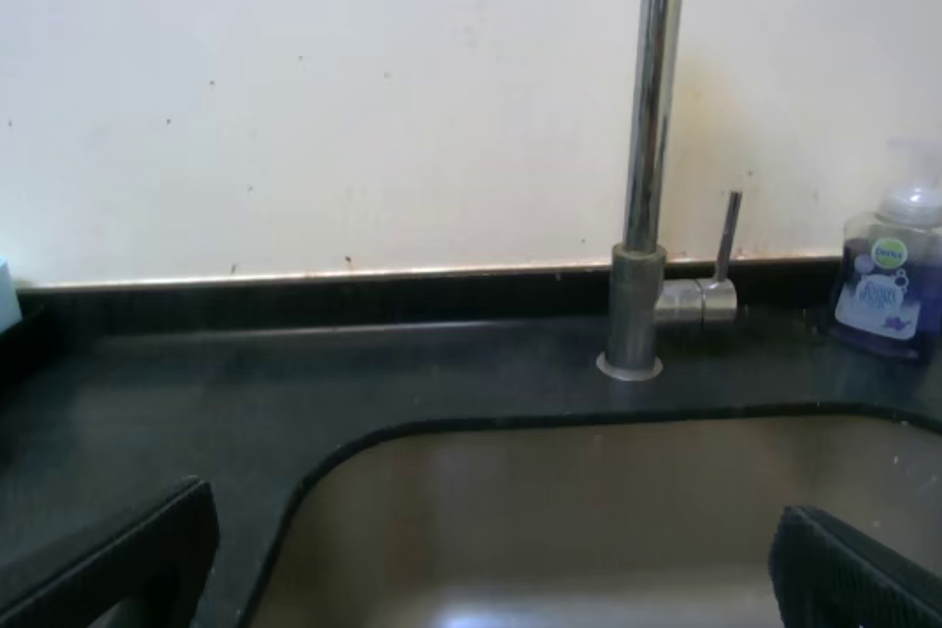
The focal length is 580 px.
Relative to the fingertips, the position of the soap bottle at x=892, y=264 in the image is higher.
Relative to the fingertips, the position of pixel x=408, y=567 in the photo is lower.
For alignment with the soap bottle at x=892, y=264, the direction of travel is right.
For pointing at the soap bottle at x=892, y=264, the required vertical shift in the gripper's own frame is down.
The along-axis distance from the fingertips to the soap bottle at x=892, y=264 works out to 11.9in.
